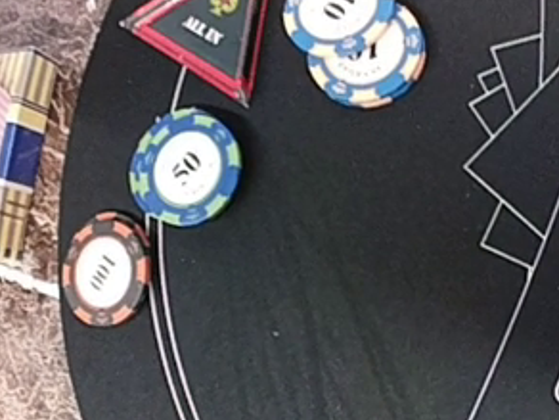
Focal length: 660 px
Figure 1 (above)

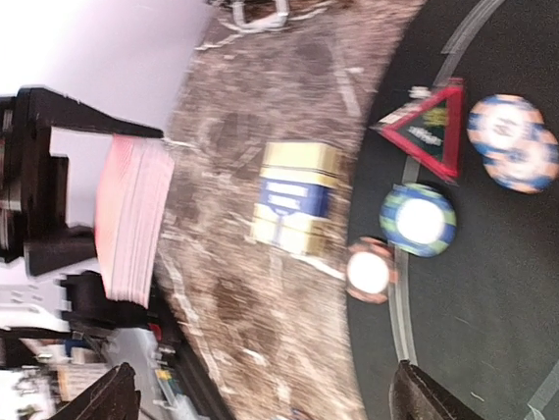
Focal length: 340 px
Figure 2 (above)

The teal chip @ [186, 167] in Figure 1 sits 0.229 meters from the camera.
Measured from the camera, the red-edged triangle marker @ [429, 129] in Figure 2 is 0.199 meters away.
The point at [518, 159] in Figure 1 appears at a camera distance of 0.197 meters.
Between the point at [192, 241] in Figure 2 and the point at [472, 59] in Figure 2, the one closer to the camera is the point at [472, 59] in Figure 2.
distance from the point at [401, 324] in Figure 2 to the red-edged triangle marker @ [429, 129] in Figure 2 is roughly 0.128 meters
